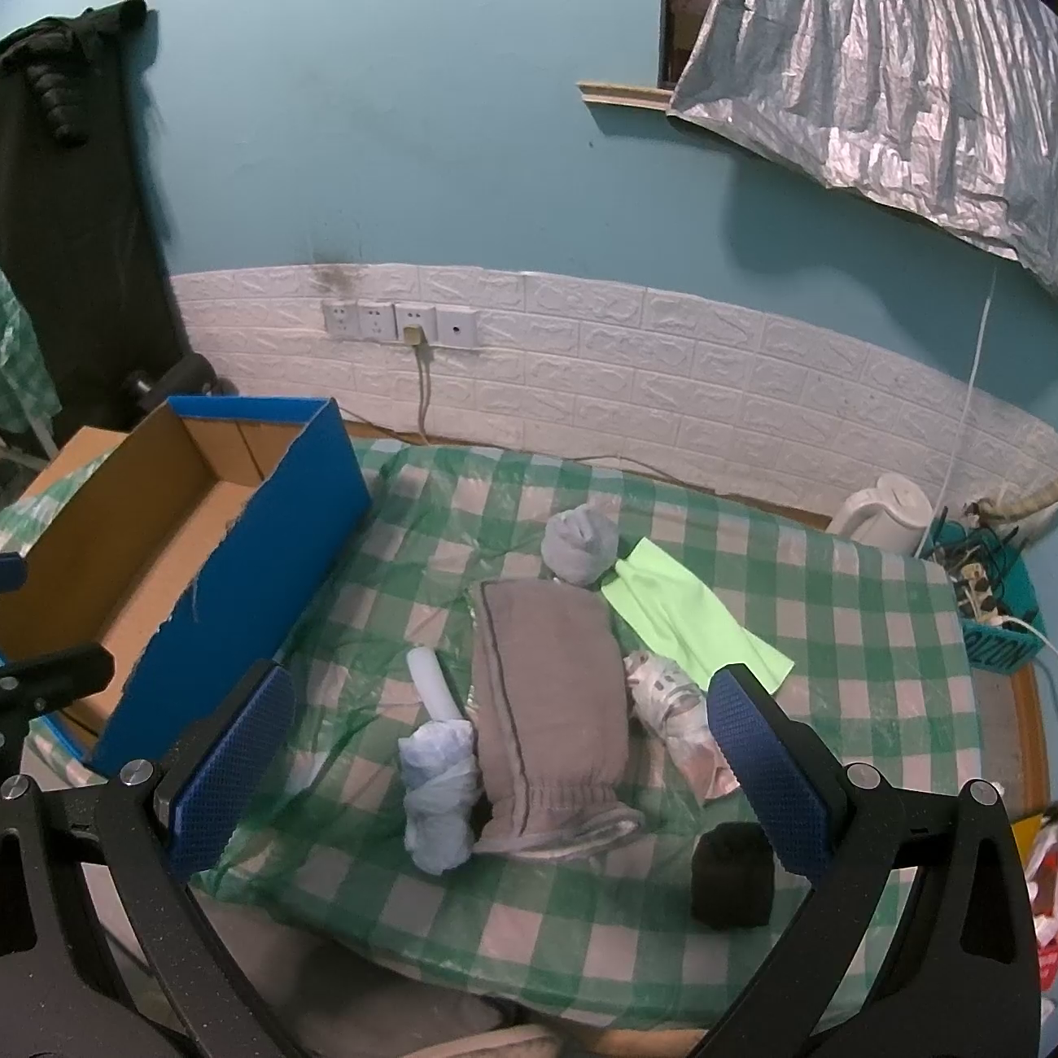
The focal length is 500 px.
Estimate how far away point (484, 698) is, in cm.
30.6
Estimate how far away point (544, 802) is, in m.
0.234
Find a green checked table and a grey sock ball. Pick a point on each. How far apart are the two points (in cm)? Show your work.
Green checked table: at (863, 603), depth: about 36.6 cm
Grey sock ball: at (580, 544), depth: about 37.0 cm
Difference across the image: about 27.6 cm
Depth difference = 37.0 - 36.6 = 0.4 cm
Distance = sqrt(difference across the image^2 + depth difference^2) = sqrt(27.6^2 + 0.4^2) = 27.6 cm
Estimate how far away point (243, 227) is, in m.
0.810
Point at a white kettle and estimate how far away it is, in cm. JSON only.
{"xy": [888, 513], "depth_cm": 61.0}
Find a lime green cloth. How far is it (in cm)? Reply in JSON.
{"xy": [688, 607], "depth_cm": 37.1}
